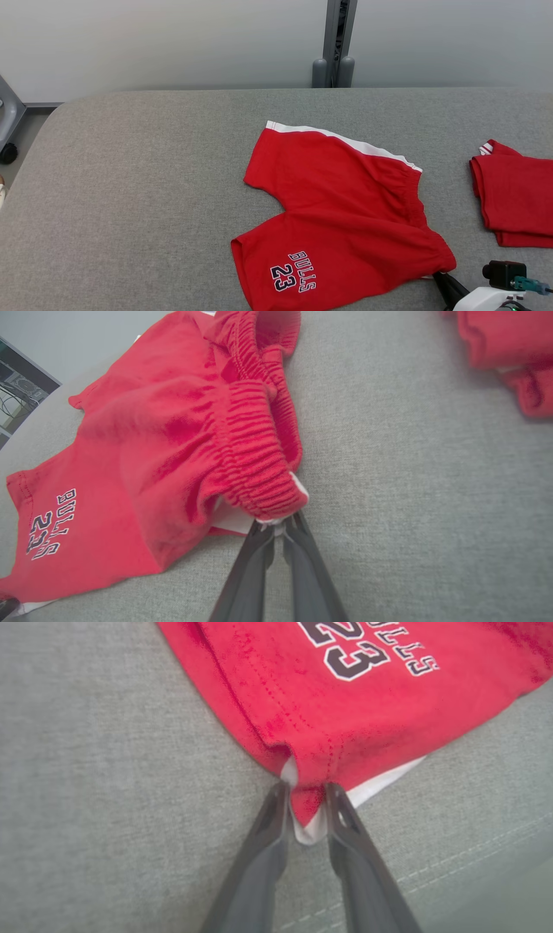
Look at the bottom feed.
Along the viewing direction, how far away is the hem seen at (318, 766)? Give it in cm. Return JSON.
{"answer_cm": 10.0}
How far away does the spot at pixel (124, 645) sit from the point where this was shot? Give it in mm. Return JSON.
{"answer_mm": 98}
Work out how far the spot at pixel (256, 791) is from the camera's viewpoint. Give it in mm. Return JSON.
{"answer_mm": 101}
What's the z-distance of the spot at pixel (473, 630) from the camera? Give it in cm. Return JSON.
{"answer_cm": 15.2}
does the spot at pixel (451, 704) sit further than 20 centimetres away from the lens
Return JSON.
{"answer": false}
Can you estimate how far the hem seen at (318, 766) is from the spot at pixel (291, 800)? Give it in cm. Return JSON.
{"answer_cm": 1.5}
